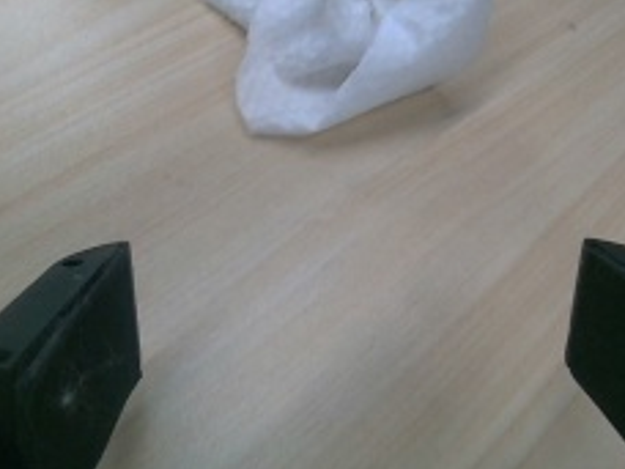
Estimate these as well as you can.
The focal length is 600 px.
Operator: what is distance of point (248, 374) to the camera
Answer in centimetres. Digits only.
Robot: 11.8
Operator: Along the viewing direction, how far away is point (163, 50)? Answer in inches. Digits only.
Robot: 6.5
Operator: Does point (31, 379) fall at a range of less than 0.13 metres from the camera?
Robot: yes
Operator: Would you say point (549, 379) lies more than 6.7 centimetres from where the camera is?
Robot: yes
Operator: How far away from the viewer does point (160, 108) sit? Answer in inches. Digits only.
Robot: 6.1
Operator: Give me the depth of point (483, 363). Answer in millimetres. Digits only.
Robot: 129
